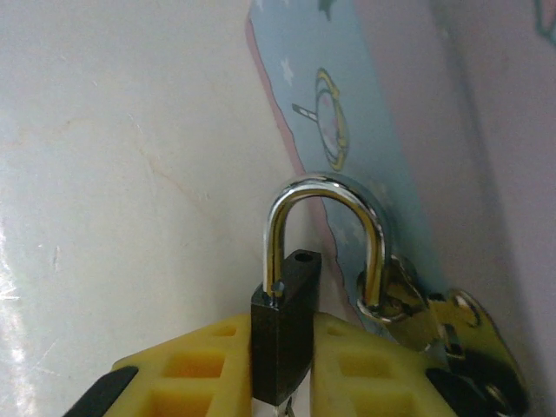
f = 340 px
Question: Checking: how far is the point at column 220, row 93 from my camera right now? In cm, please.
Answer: around 10.3 centimeters

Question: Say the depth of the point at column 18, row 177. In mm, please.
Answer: around 92 millimeters

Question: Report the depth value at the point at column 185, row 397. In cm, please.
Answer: around 6.1 centimeters

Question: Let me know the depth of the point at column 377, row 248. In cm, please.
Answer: around 7.2 centimeters

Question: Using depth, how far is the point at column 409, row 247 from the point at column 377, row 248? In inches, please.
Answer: around 0.3 inches

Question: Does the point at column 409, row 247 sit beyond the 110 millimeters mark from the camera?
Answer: no

